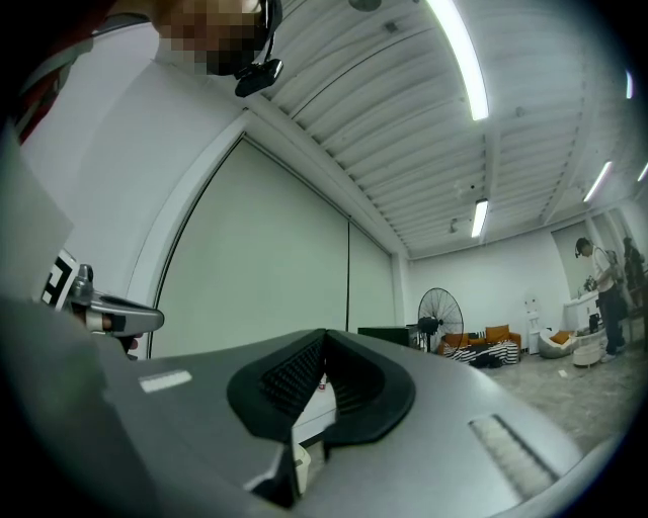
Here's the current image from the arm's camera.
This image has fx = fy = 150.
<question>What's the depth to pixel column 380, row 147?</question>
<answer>1.50 m</answer>
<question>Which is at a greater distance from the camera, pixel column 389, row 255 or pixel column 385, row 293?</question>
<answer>pixel column 389, row 255</answer>
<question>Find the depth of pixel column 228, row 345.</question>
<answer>0.78 m</answer>
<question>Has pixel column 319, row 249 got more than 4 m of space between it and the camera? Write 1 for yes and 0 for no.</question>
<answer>0</answer>
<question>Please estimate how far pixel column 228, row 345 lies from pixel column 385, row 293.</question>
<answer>2.61 m</answer>
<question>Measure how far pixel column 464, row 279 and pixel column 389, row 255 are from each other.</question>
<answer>1.95 m</answer>
